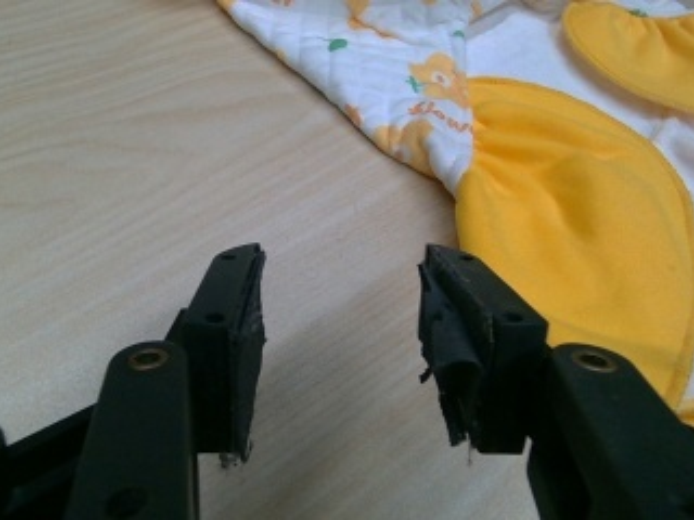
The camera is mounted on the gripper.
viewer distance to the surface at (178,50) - 17.9 centimeters
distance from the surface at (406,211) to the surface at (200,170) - 6.9 centimeters
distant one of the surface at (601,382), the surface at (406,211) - The surface at (406,211)
